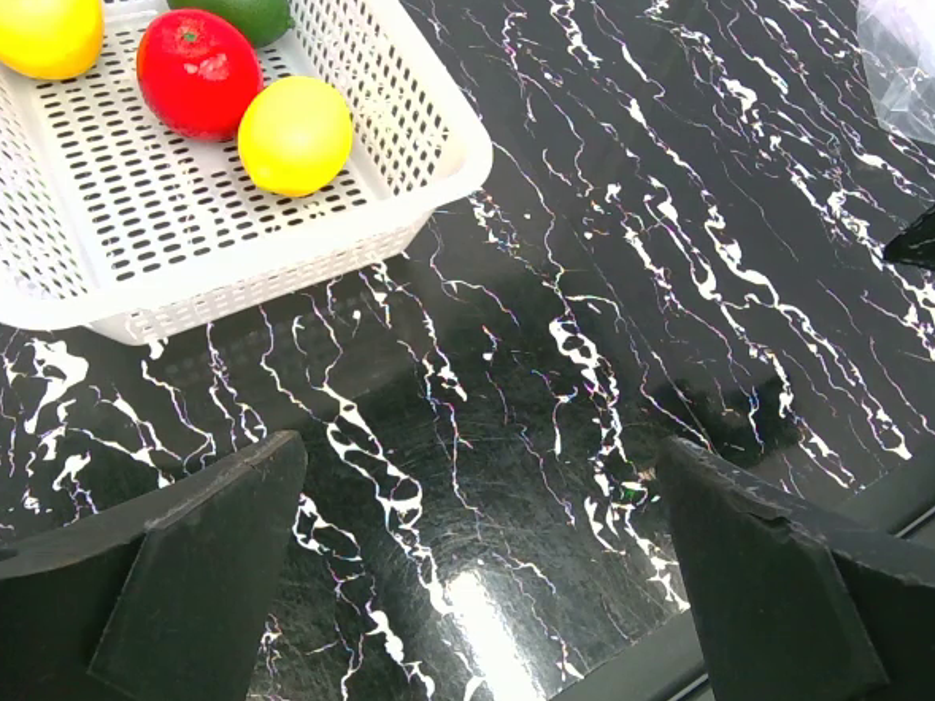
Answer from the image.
[request] Suppose the picture were reflected as in a mirror. Where would the gripper sit relative to the red fruit at (x=197, y=67), left or right?
1. left
2. right
[reply] 1
[request] Cropping slivers off the image's upper edge, which object is lost sooner, the green fruit at (x=254, y=8) or the yellow fruit at (x=297, y=126)?
1. the green fruit
2. the yellow fruit
[reply] 1
[request] Scanning the photo from top to bottom, which of the yellow fruit at (x=297, y=126) or the green fruit at (x=254, y=8) would you reach first?
1. the yellow fruit
2. the green fruit
[reply] 2
